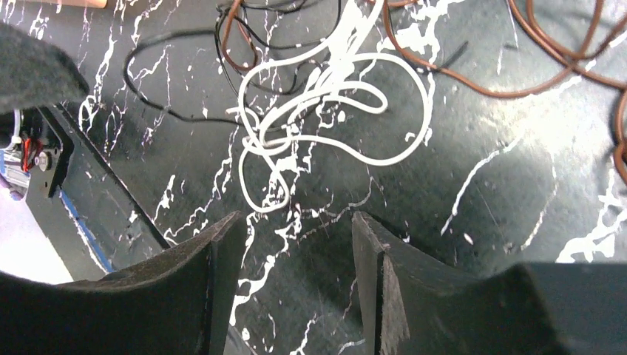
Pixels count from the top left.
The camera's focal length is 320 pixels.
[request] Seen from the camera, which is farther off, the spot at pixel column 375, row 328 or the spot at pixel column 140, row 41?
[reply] Of the two, the spot at pixel column 375, row 328 and the spot at pixel column 140, row 41, the farther is the spot at pixel column 140, row 41.
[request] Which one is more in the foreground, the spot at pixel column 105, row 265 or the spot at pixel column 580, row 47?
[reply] Between the spot at pixel column 105, row 265 and the spot at pixel column 580, row 47, the one more in the foreground is the spot at pixel column 580, row 47.
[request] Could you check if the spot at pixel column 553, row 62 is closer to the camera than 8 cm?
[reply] No.
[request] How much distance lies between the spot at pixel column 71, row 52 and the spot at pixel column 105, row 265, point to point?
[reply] distance from the spot at pixel column 71, row 52 to the spot at pixel column 105, row 265 is roughly 20.0 cm
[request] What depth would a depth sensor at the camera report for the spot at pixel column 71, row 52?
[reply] Relative to the camera, the spot at pixel column 71, row 52 sits at a depth of 29.7 cm.
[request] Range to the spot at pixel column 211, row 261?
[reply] The z-distance from the camera to the spot at pixel column 211, row 261 is 9.6 cm.
